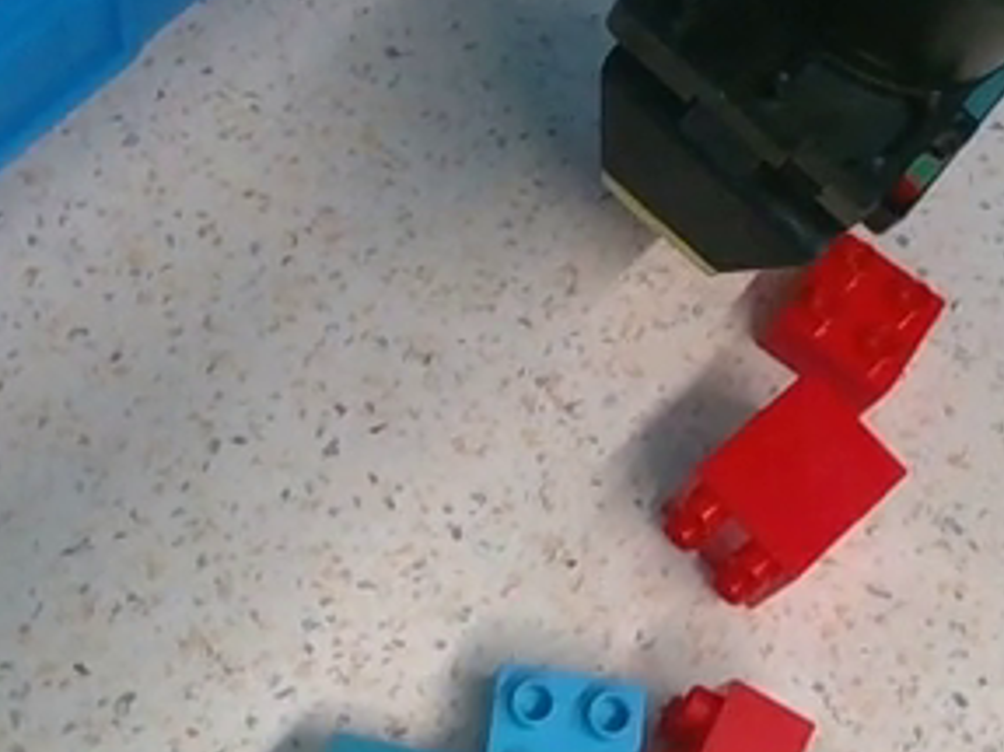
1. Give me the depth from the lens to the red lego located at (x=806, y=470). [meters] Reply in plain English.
The distance between the lens and the red lego located at (x=806, y=470) is 0.298 meters.
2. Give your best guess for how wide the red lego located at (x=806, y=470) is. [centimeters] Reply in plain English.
The real width of the red lego located at (x=806, y=470) is roughly 3.0 centimeters.
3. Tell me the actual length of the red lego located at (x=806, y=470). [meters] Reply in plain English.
End to end, the red lego located at (x=806, y=470) spans about 0.048 meters.
